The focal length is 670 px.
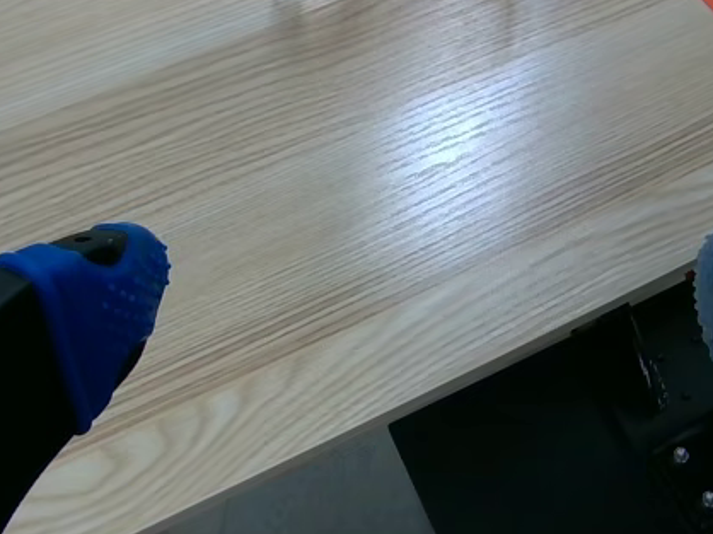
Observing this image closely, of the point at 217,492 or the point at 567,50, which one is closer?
the point at 217,492

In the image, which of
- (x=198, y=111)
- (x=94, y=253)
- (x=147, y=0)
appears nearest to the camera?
(x=94, y=253)

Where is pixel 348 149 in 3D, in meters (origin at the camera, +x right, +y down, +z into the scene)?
(-0.003, -0.054, 0.303)

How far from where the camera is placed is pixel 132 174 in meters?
0.308

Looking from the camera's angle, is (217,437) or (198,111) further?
(198,111)

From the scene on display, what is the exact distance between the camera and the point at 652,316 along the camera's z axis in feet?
1.597

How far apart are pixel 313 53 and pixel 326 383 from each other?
16.4cm

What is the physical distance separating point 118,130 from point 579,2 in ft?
0.769

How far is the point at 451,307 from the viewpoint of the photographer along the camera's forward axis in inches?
10.59

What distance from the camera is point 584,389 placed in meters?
0.474

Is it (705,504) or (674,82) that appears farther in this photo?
(705,504)

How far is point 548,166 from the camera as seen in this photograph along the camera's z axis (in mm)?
290

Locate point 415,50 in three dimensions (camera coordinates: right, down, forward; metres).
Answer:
(0.029, -0.106, 0.322)

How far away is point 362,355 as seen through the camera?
0.869ft

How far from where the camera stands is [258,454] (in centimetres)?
25.4

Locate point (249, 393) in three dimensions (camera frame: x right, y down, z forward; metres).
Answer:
(-0.041, 0.048, 0.263)

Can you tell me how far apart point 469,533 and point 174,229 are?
0.302 meters

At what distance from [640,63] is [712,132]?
0.047 meters

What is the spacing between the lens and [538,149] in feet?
0.964

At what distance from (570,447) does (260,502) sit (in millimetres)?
596

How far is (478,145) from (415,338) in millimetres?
94

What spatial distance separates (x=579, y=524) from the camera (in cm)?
44.4

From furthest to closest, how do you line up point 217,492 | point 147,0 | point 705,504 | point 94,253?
point 705,504 > point 147,0 > point 217,492 > point 94,253
